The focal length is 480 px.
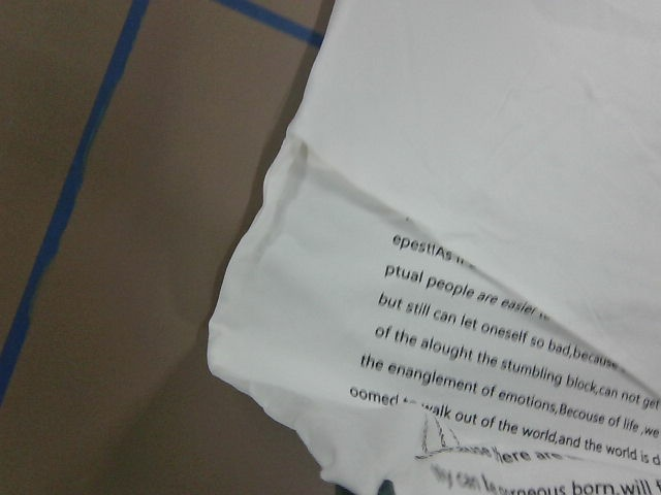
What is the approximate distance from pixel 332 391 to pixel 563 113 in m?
0.28

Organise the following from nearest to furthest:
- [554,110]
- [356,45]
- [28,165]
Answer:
[28,165] < [356,45] < [554,110]

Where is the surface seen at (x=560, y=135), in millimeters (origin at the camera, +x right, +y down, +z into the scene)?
(178, -89, 373)

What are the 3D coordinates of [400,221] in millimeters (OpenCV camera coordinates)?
(49, -21, 343)

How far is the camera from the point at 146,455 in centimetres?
31.2

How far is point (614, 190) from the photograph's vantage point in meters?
0.38

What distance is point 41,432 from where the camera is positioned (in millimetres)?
297

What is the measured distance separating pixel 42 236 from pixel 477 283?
293 millimetres

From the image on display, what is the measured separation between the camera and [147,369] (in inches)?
12.29

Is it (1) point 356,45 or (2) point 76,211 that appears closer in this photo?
(2) point 76,211

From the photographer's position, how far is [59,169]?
0.995 ft

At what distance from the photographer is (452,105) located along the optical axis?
1.173 ft

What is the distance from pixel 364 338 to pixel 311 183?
0.377 ft

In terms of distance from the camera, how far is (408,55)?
35.7 centimetres

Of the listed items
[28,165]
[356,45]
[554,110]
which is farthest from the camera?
[554,110]

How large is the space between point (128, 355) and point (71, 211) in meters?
0.10

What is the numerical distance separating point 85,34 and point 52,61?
1.07 inches

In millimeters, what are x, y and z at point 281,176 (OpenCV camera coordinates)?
(-34, -51, 332)

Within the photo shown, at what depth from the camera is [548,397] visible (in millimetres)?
359

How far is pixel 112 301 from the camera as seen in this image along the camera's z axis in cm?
30.8

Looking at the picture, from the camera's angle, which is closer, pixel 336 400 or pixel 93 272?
pixel 93 272

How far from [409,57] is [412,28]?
23 mm

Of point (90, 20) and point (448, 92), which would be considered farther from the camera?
point (448, 92)
